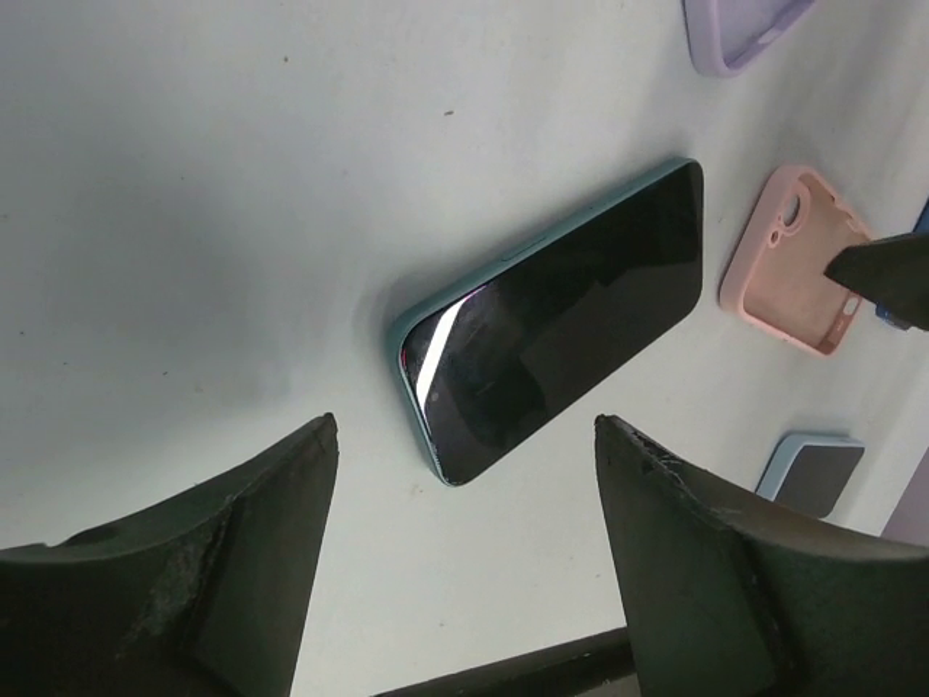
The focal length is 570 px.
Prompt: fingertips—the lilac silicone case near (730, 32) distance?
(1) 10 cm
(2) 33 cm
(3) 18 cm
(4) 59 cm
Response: 3

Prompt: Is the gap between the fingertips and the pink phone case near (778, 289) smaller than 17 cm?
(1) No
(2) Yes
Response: 1

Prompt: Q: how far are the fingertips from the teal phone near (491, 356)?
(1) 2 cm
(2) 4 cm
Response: 2

